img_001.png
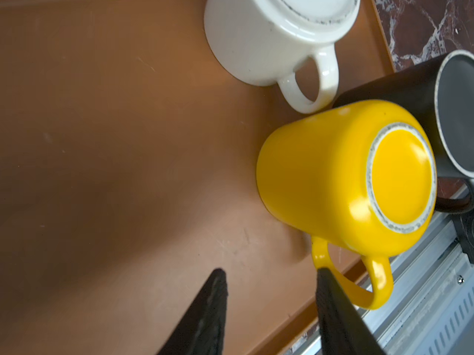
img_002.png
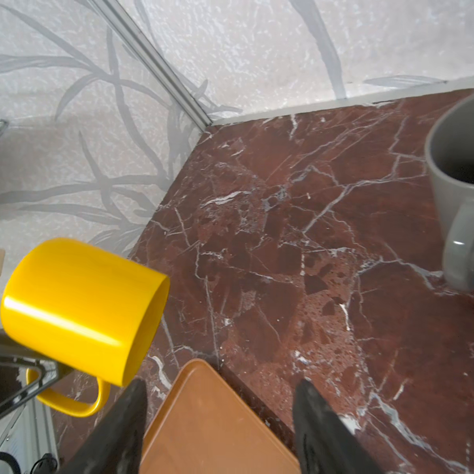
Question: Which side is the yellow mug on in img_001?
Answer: right

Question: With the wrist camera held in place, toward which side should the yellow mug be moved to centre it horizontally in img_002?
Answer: right

